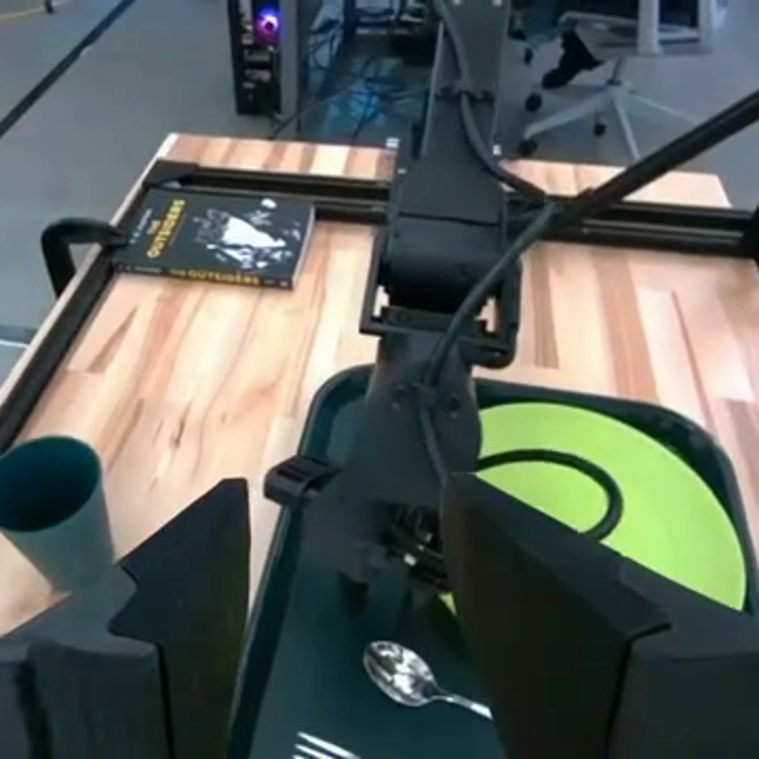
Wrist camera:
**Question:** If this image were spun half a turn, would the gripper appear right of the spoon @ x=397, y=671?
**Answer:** yes

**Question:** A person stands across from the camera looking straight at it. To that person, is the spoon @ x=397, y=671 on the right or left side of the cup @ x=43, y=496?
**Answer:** left

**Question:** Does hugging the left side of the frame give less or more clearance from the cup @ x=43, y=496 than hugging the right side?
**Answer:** less

